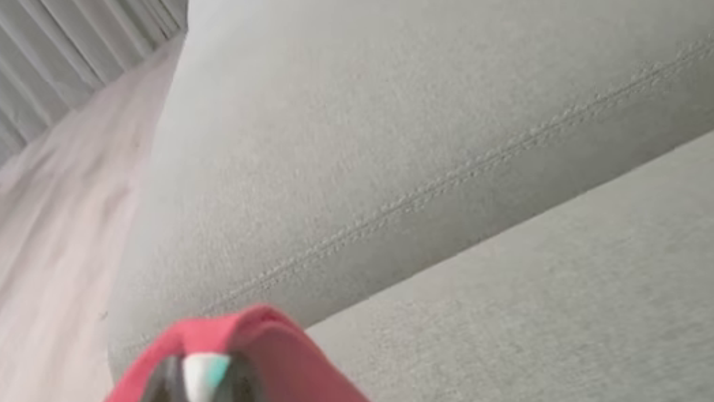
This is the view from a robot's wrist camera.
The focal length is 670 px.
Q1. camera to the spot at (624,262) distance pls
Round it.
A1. About 0.28 metres.

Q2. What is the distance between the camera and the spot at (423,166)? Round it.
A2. About 0.48 metres.

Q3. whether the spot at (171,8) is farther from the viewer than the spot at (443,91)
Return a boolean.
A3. True

